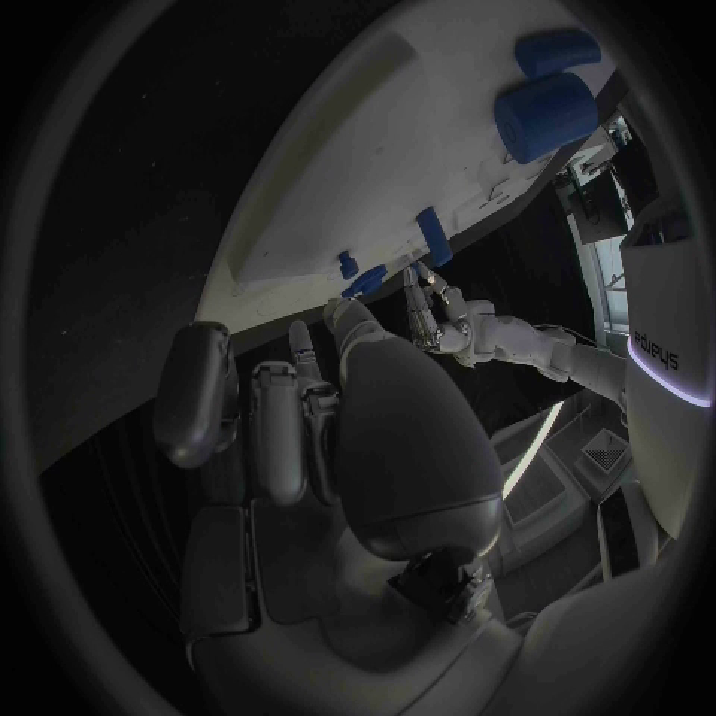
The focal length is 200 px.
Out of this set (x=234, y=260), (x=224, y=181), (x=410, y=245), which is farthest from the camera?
(x=410, y=245)

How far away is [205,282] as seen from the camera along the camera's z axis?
0.105m

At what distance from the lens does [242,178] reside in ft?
0.216

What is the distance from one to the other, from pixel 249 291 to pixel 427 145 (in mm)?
145

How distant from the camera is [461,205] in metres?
0.200

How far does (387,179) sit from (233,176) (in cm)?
7.3

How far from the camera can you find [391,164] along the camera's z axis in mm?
77

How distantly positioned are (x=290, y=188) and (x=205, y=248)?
0.193 ft

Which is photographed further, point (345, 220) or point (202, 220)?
point (345, 220)

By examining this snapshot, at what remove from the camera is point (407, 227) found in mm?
164

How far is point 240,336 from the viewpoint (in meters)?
0.223

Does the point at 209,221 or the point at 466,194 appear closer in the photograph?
the point at 209,221

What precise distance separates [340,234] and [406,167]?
5.0cm

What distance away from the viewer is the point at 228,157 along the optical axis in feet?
0.174

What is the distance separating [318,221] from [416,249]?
269 millimetres

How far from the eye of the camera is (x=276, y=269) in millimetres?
106

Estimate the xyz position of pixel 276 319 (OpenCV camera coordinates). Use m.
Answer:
(-0.106, -0.041, 0.264)

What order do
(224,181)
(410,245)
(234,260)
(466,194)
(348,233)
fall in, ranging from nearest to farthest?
(224,181)
(234,260)
(348,233)
(466,194)
(410,245)

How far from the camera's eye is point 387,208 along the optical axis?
11.4 cm

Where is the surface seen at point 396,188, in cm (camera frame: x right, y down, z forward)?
(2.4, -7.7, 9.8)

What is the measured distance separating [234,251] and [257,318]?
12.8 cm

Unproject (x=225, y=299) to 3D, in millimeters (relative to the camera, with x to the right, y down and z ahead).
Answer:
(-96, -35, 131)

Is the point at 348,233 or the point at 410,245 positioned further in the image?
the point at 410,245
